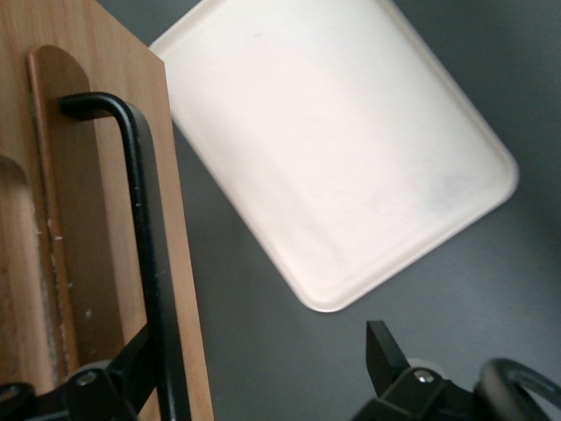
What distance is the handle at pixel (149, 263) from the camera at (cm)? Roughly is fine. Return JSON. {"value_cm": 13}
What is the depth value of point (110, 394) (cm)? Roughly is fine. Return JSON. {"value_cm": 9}
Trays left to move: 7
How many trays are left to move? 7 trays.
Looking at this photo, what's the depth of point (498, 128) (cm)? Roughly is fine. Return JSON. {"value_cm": 37}
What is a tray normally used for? Holding or carrying things.
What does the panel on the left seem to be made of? It seems to be made of wood.
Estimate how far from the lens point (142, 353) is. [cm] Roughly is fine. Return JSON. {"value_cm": 12}
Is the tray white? Yes, it looks white.
